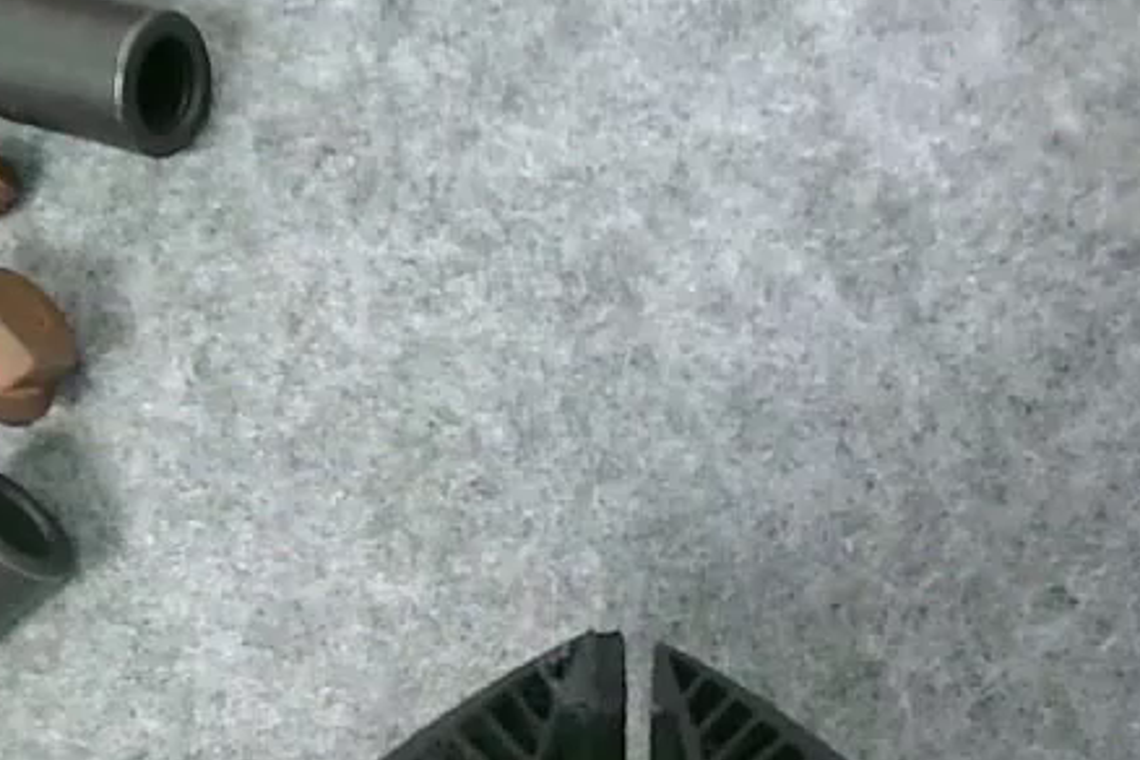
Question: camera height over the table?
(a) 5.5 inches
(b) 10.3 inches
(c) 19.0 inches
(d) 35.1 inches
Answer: a

